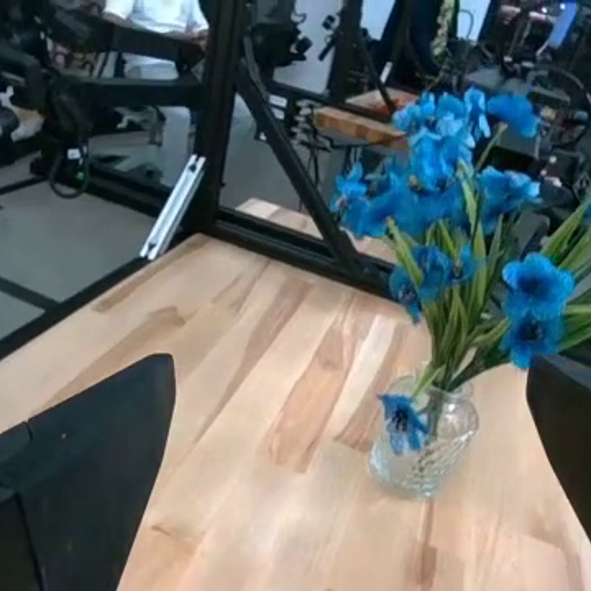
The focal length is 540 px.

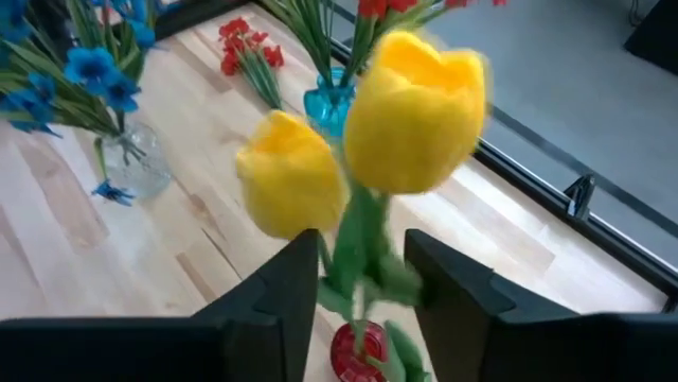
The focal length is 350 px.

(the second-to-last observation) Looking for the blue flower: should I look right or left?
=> right
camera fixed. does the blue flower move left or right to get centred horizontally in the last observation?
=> right
